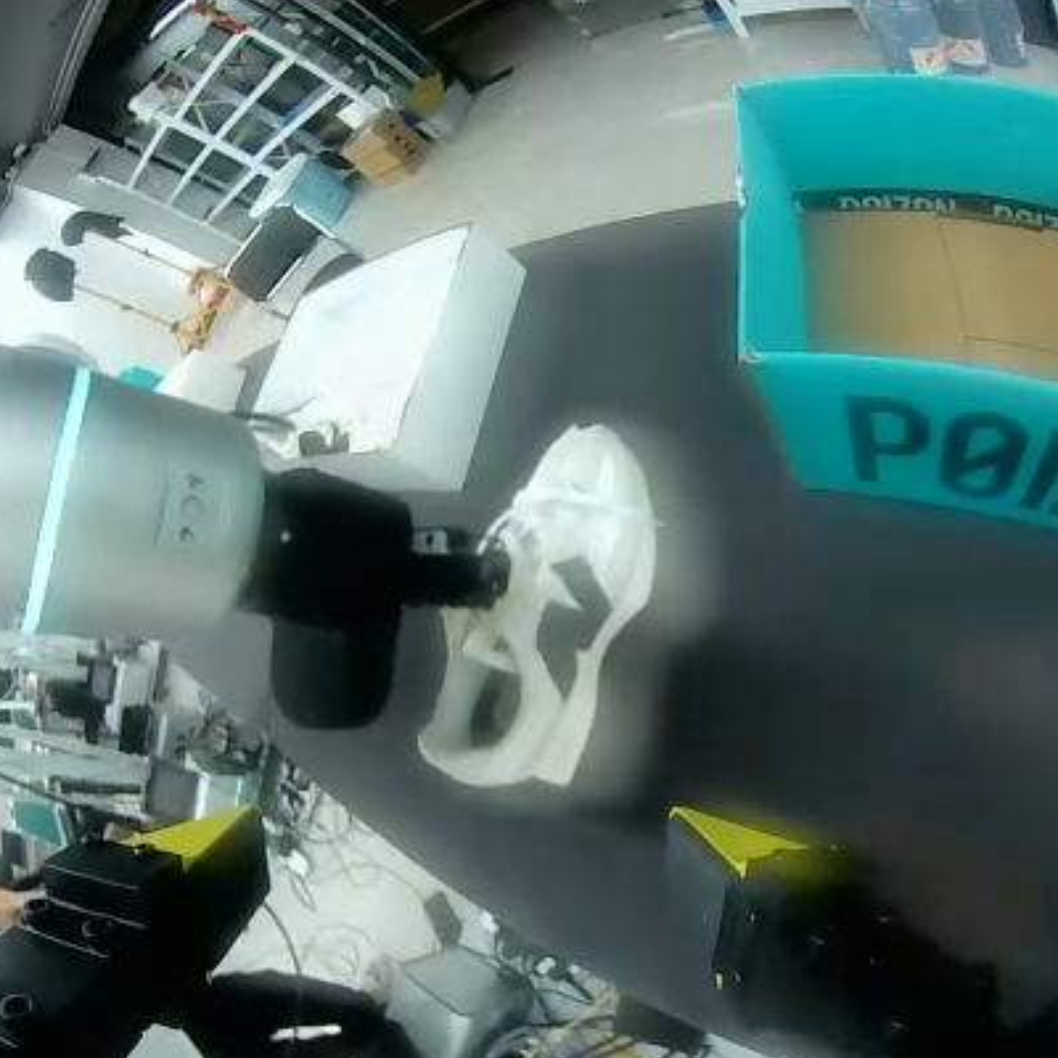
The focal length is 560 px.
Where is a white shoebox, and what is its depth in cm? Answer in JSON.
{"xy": [387, 358], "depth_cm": 62.5}
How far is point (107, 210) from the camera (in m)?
2.802
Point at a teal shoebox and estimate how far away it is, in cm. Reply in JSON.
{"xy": [940, 448], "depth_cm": 21.1}
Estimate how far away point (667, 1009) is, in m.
0.321
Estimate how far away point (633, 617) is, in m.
0.413
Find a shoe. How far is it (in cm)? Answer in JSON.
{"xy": [522, 681], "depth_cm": 37.8}
